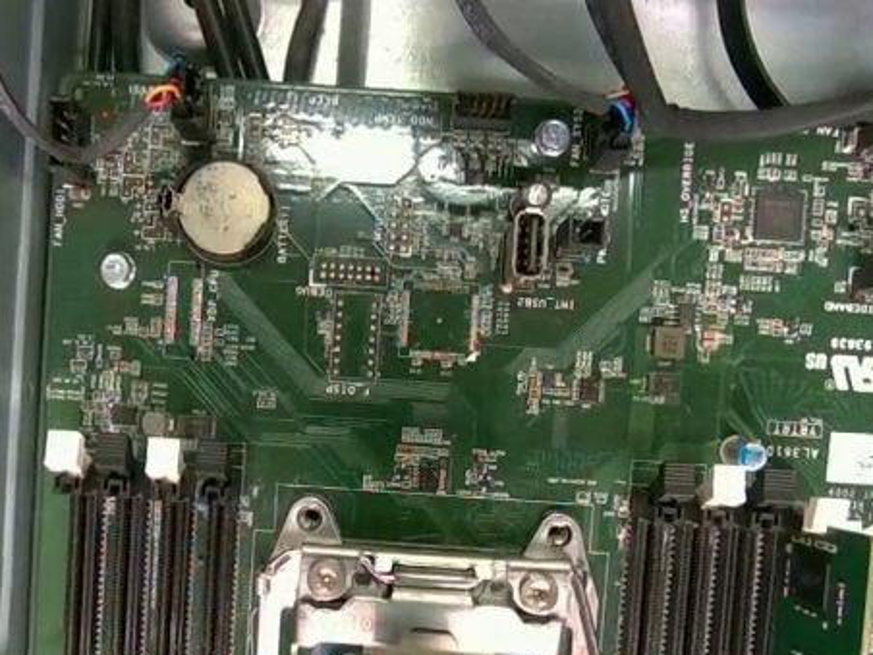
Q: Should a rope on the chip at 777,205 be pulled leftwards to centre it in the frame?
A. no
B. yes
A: B.
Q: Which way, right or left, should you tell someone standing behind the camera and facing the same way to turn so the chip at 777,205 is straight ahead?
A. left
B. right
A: B.
